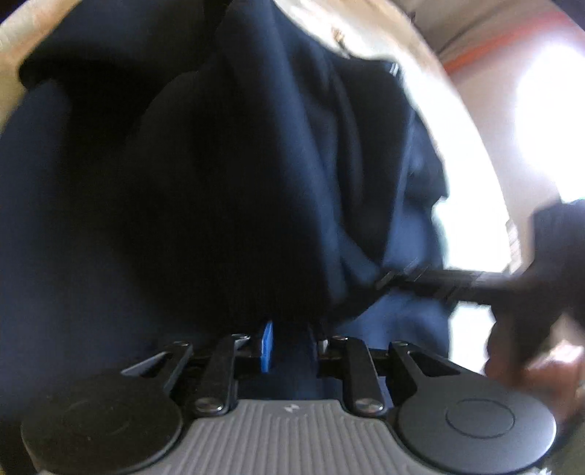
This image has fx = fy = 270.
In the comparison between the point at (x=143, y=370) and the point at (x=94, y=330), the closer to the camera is the point at (x=143, y=370).
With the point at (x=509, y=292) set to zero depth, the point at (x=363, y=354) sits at -1.3 inches.
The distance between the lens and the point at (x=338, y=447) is 1.8 inches.
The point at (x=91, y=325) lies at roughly 4.3 inches from the camera.
